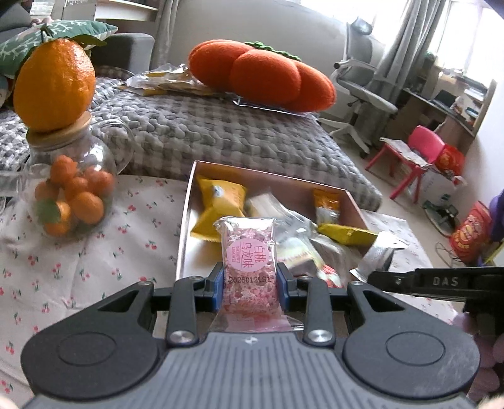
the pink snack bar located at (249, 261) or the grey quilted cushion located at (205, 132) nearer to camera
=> the pink snack bar
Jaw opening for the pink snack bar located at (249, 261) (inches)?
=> 1.2 inches
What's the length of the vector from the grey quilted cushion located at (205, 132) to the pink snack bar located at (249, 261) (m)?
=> 0.267 metres
